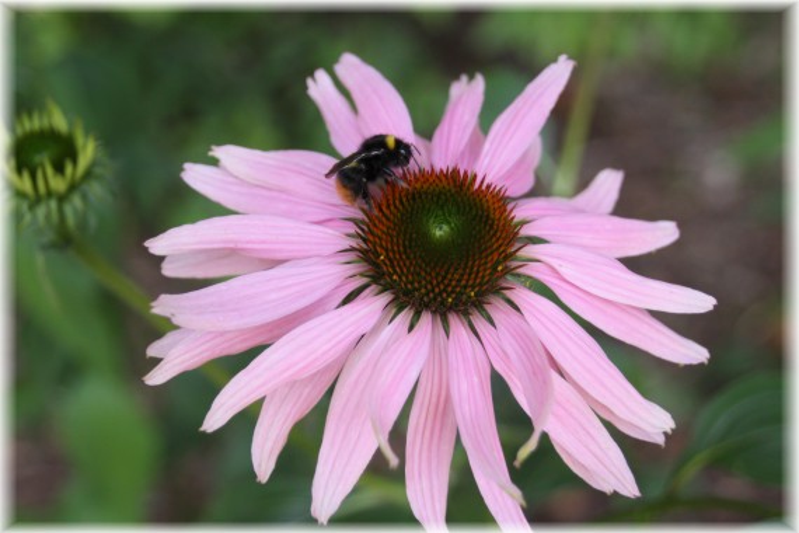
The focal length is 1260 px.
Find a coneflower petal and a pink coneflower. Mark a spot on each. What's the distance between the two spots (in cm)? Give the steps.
Coneflower petal: pixel (255, 295), depth ~ 21.5 cm
Pink coneflower: pixel (424, 298), depth ~ 22.9 cm
Gap in the image plane ~ 2.9 cm
Depth gap = 22.9 - 21.5 = 1.4 cm
Straight-line distance = sqrt(gap in the image plane**2 + depth gap**2) = sqrt(2.9**2 + 1.4**2) = 3.2 cm
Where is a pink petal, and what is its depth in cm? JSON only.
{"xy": [237, 338], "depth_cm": 21.7}
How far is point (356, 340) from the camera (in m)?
0.219
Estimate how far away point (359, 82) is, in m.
0.246
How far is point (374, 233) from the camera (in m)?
0.234
